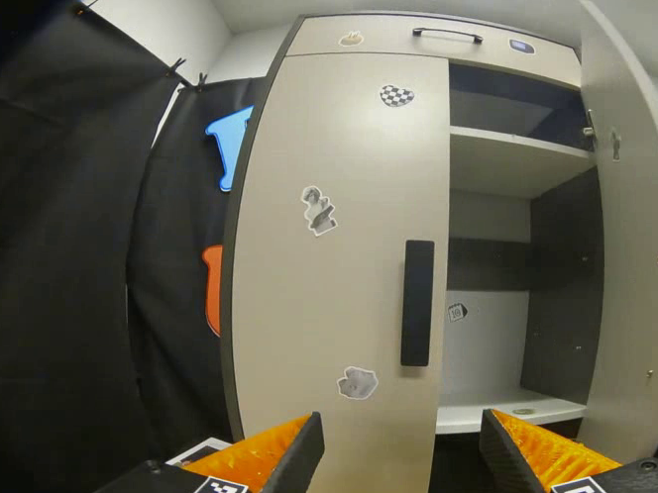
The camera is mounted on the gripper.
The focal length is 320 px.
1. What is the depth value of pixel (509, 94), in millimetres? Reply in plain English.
From the viewpoint of this photo, pixel (509, 94) is 423 millimetres away.
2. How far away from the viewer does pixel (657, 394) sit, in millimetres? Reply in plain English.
Measured from the camera, pixel (657, 394) is 161 millimetres away.
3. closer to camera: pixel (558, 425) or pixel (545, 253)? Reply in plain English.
For pixel (558, 425) versus pixel (545, 253), closer to the camera is pixel (558, 425).
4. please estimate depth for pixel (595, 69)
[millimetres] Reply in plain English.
Relative to the camera, pixel (595, 69) sits at a depth of 283 millimetres.
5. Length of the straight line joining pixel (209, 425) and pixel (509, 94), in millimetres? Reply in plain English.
The 3D distance between pixel (209, 425) and pixel (509, 94) comes to 1108 millimetres.
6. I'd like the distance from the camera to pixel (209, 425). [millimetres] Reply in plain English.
From the lens, pixel (209, 425) is about 713 millimetres away.
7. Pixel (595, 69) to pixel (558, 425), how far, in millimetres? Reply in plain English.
The direct distance between pixel (595, 69) and pixel (558, 425) works out to 668 millimetres.
